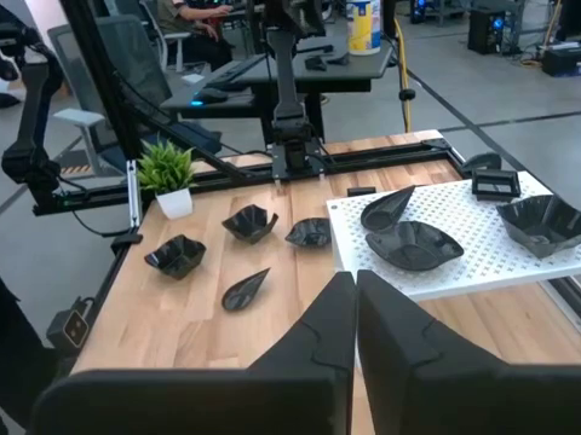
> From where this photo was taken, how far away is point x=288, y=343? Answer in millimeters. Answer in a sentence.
Point x=288, y=343 appears at a camera distance of 65 millimeters.
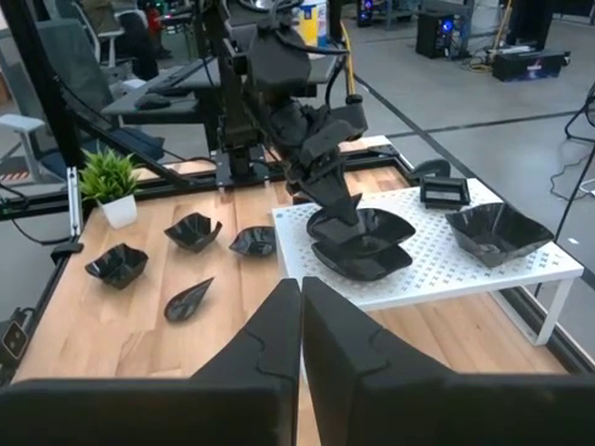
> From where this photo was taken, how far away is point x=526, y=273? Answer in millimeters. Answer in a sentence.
Point x=526, y=273 appears at a camera distance of 468 millimeters.
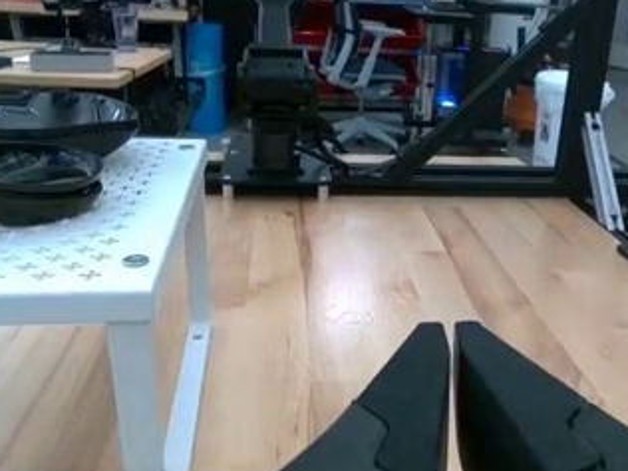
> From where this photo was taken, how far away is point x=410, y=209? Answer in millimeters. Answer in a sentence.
Point x=410, y=209 appears at a camera distance of 719 millimeters.
